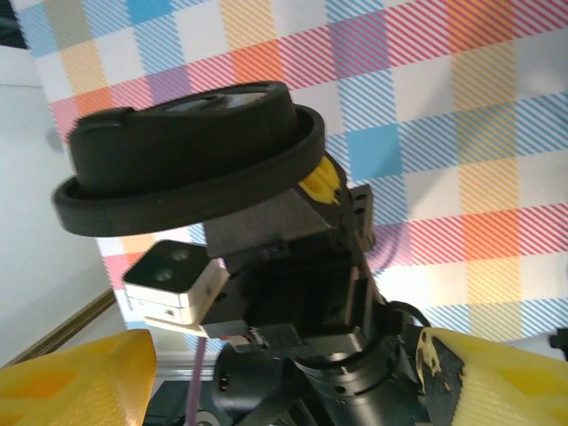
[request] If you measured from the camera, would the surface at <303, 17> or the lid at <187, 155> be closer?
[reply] lid at <187, 155>
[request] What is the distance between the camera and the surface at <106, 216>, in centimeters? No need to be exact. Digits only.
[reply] 8
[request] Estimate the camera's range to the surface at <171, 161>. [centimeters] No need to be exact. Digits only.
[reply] 8
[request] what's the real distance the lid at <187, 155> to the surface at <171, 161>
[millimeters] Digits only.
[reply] 4
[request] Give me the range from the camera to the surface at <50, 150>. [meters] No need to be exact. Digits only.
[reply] 1.93
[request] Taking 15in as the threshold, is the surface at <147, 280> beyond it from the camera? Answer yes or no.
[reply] no
